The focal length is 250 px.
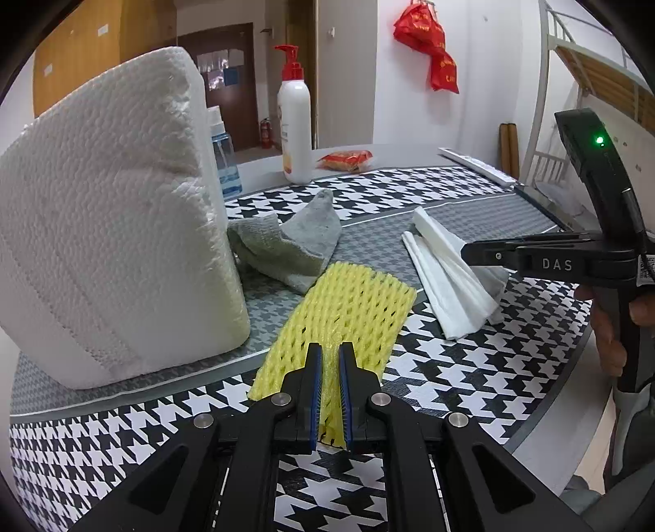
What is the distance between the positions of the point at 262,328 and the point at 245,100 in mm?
3812

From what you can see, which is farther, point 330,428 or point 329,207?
point 329,207

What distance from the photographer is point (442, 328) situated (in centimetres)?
15.9

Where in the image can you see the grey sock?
(295, 242)

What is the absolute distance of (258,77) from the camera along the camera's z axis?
251.9 centimetres

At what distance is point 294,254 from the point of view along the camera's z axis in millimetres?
175

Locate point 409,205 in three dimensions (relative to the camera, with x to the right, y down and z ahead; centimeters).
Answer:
(9.7, -9.7, 28.5)

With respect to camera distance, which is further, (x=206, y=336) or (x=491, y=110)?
(x=491, y=110)

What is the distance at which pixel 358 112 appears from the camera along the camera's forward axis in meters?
1.26

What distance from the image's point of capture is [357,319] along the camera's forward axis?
14.5 cm

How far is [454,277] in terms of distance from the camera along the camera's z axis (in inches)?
7.33

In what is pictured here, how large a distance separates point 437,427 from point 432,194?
0.32 metres

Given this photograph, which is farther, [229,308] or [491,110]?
[491,110]

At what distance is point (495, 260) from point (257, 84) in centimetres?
386.6

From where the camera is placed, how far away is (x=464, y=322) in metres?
0.16

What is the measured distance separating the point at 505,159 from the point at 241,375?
8.202ft

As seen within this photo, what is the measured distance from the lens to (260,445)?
57 millimetres

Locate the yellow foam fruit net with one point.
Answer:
(346, 311)

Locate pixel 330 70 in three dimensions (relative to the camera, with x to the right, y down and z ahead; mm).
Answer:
(10, -1508, 1299)

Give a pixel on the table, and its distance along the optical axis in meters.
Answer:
(471, 385), 0.129 meters
